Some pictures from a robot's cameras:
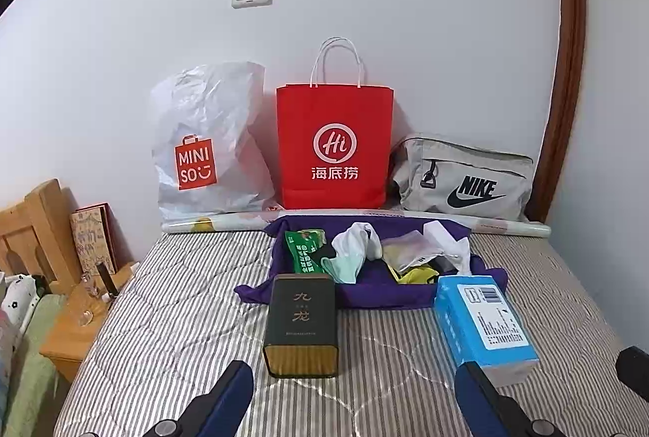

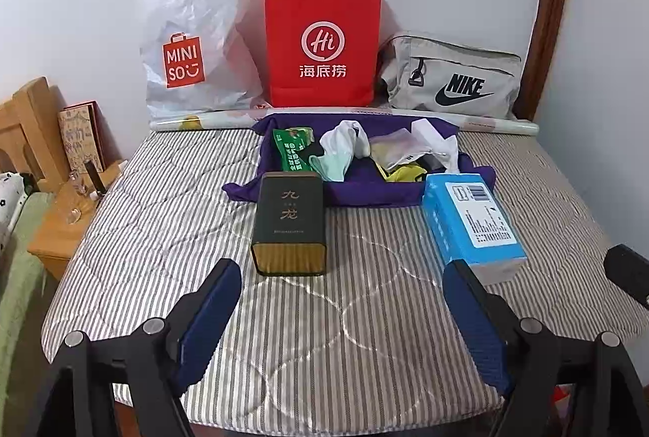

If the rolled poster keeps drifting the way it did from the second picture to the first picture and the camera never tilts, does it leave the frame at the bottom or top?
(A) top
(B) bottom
B
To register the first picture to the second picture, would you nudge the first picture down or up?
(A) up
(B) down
A
